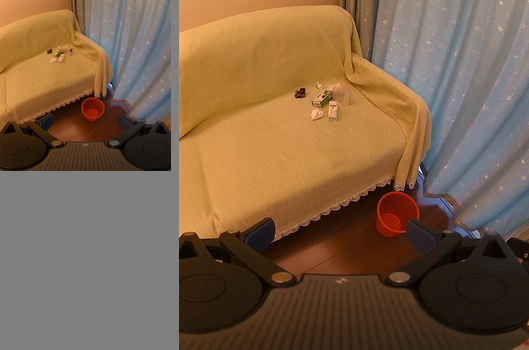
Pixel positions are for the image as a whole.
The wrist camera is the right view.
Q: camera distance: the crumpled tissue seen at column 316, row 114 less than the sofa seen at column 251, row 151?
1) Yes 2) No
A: 2
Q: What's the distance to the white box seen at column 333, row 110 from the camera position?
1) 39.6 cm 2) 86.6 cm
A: 2
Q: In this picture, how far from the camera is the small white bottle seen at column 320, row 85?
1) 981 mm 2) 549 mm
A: 1
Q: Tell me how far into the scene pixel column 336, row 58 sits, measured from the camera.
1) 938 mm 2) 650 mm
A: 1
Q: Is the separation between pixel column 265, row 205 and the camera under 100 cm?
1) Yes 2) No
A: 1
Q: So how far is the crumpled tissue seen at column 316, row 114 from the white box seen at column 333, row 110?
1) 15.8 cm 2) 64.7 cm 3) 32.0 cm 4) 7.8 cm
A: 4
